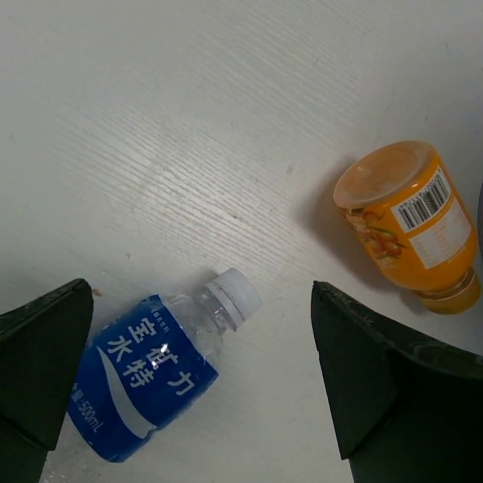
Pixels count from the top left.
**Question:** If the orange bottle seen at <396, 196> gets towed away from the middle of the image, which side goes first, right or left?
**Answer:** Right

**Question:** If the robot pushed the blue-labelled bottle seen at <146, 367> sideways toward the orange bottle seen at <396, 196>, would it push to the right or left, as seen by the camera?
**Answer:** Right

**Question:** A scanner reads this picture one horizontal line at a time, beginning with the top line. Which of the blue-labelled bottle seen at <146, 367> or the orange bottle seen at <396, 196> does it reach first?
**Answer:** The orange bottle

